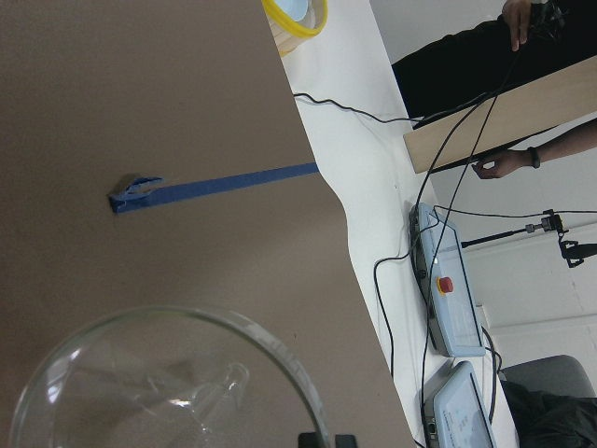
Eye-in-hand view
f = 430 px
Operator: Tell me how far it is between the point at (x=585, y=345) and the point at (x=271, y=398). [inches] Roughly is fine. Number only.
Robot: 89
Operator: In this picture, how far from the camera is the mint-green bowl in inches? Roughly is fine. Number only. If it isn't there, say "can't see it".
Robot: can't see it
Operator: Depth of the yellow bowl at (x=297, y=14) minus depth of the point at (x=65, y=171) in inches? Roughly is fine. Number only. If it isn't there, say "can't see it".
Robot: 14
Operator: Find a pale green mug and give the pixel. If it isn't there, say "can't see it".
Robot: can't see it
